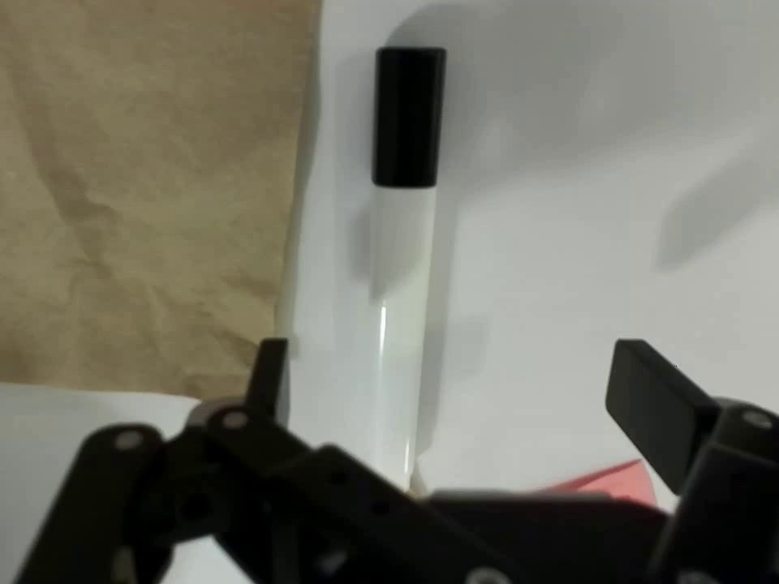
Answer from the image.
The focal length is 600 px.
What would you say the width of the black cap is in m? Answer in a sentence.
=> A gripper closing on the black cap needs an opening of about 0.017 m.
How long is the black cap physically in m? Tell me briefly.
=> Physically, the black cap is about 0.035 m in length.
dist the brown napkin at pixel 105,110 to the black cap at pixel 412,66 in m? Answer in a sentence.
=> The distance of the brown napkin at pixel 105,110 from the black cap at pixel 412,66 is about 0.080 m.
